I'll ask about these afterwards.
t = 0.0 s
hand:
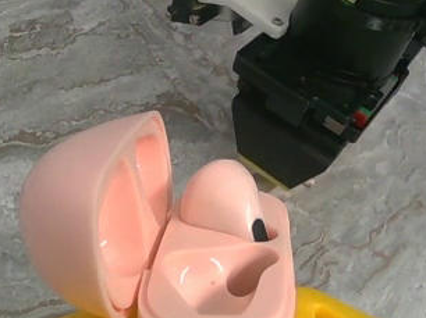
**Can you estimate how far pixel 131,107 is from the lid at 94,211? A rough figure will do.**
Approximately 31 centimetres

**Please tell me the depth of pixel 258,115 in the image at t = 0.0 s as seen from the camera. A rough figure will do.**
Approximately 26 centimetres

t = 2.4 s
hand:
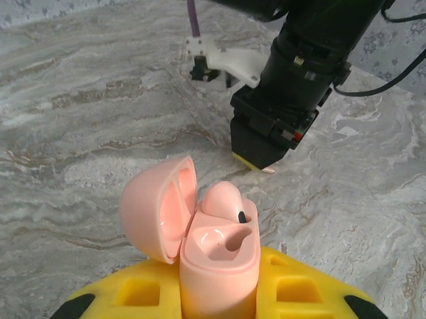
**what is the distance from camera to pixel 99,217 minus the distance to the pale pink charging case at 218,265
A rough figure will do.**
Approximately 18 centimetres

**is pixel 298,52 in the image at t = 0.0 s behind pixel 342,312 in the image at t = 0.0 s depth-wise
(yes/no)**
Yes

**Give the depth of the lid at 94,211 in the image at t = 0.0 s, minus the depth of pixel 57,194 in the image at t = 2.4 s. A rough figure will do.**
-19 centimetres

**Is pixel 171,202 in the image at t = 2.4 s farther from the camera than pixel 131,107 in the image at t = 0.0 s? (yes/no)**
No

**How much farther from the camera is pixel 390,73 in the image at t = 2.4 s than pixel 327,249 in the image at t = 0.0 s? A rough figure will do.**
27 centimetres

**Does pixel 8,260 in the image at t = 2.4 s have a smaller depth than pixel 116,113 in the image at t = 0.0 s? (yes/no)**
Yes

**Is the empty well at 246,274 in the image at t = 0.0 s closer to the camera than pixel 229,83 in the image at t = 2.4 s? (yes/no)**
Yes

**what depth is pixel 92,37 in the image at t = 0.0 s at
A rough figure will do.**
Approximately 40 centimetres

